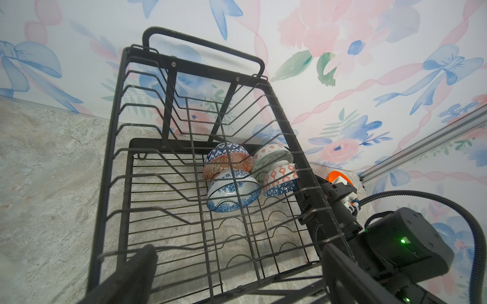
Question: If the gripper wants to line up with the dish rack at pixel (225, 254), which way should it move laterally?
(A) left
(B) right
Answer: (A) left

Question: Determine whether the blue floral bowl at pixel (222, 202) lies to the left or right of the gripper fingers in image coordinates.
(A) left
(B) right
Answer: (A) left

Question: Would going 46 centimetres forward take the gripper's fingertips beyond the blue floral bowl at pixel (222, 202)?
(A) Yes
(B) No
Answer: (A) Yes

Question: Considering only the image's vertical axis, to reach the dish rack at pixel (225, 254), which way does the blue floral bowl at pixel (222, 202) need to move?
(A) up
(B) down
Answer: (B) down

